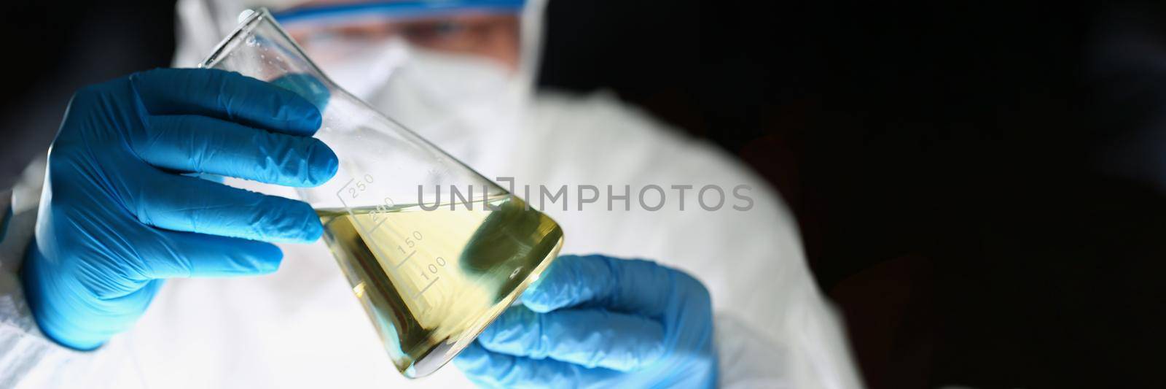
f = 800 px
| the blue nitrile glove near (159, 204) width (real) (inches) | 3.7 |
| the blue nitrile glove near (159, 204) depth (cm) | 31.9 |
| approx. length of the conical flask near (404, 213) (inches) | 5.6 |
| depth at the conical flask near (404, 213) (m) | 0.295 |
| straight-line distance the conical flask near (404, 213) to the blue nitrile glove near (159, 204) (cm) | 10.5 |
